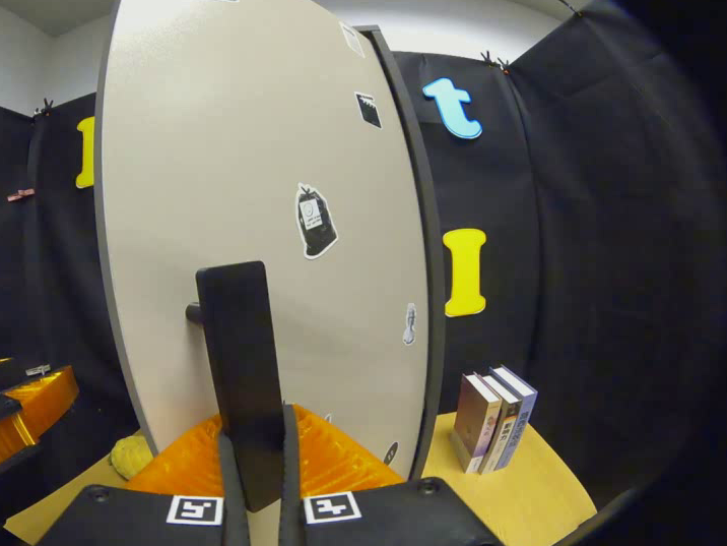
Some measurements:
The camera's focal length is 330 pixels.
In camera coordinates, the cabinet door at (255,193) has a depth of 15.6 cm.
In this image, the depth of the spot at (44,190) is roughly 62.9 cm.
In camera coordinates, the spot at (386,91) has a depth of 37.0 cm.
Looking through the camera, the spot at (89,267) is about 69.6 cm away.
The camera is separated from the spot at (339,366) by 22.4 cm.
